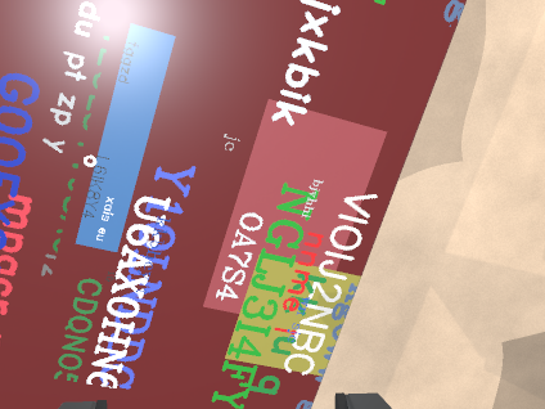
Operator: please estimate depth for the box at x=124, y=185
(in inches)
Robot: around 8.3 inches
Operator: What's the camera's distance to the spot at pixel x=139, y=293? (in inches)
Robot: around 8.8 inches
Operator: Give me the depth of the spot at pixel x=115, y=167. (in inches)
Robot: around 8.2 inches
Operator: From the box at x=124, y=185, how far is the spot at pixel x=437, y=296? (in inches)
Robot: around 7.8 inches
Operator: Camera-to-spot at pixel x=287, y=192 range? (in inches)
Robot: around 8.7 inches
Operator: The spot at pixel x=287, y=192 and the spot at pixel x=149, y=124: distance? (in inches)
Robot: around 1.9 inches
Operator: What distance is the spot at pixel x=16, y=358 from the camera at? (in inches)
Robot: around 8.7 inches
